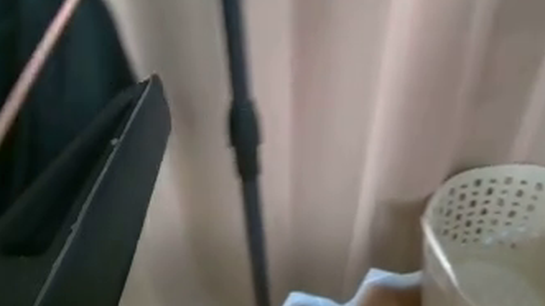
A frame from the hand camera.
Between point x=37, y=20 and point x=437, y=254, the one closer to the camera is point x=37, y=20.
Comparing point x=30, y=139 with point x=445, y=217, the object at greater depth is point x=445, y=217.
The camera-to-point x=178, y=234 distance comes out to 1006 millimetres.
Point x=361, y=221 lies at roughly 1058 millimetres from the camera.
